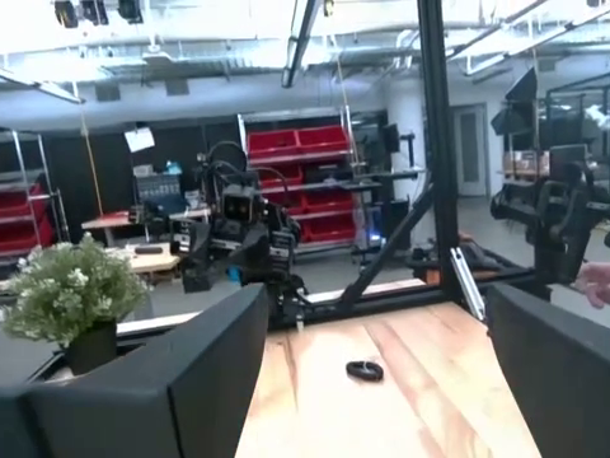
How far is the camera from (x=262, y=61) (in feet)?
14.881

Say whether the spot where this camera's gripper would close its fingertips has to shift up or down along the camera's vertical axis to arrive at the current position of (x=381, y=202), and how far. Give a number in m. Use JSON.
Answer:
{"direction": "up", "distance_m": 0.262}

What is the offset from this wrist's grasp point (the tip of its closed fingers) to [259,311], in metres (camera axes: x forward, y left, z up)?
(-0.009, 0.031, 0.001)

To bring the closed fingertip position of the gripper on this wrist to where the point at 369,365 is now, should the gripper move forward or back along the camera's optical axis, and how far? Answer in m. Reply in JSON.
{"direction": "forward", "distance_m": 0.474}

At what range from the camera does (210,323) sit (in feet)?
0.270

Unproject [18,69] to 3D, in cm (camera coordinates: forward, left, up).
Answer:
(426.8, 278.1, 155.5)

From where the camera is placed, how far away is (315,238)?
379.3 centimetres

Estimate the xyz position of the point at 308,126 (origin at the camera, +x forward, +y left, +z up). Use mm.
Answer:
(4306, -42, 1062)

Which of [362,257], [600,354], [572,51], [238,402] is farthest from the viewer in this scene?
[572,51]

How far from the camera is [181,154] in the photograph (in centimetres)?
420.9

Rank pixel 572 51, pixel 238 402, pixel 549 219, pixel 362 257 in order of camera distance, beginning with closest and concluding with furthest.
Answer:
pixel 238 402
pixel 549 219
pixel 362 257
pixel 572 51

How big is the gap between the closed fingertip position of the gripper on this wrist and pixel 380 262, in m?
0.703

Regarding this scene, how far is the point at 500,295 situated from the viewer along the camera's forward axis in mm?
96

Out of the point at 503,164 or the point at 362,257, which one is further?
the point at 503,164

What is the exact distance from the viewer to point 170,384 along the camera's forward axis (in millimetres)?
61

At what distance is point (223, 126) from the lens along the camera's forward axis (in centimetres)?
431.3

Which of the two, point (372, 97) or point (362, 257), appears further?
point (372, 97)

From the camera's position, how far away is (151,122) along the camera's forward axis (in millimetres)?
4248

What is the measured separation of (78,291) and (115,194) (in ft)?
12.319

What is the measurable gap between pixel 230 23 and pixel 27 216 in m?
2.584

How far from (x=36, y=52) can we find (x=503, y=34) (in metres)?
4.808

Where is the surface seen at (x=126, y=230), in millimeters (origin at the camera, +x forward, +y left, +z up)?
(3663, 1516, -18)

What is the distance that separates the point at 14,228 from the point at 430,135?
156.46 inches

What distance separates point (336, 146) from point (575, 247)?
3322mm

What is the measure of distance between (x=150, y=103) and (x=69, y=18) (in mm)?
1030

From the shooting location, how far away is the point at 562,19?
4.197 metres

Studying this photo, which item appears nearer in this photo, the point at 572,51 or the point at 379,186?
the point at 379,186
